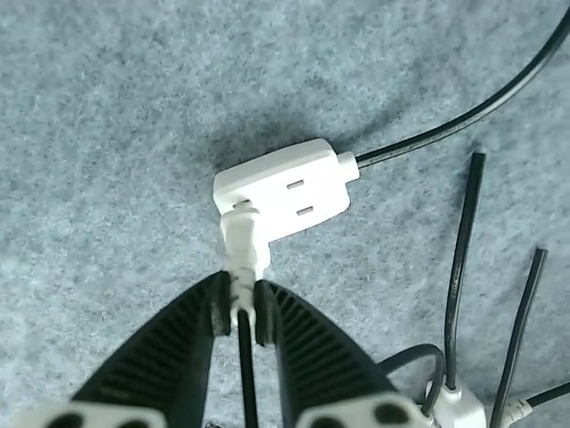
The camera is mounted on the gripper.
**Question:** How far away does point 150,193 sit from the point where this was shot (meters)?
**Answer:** 0.177

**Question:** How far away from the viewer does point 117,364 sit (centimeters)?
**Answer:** 8.7

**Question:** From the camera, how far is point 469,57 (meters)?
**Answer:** 0.182

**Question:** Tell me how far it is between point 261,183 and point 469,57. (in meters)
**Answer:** 0.110

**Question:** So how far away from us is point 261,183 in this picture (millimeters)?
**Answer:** 165

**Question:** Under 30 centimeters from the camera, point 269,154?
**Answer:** Yep

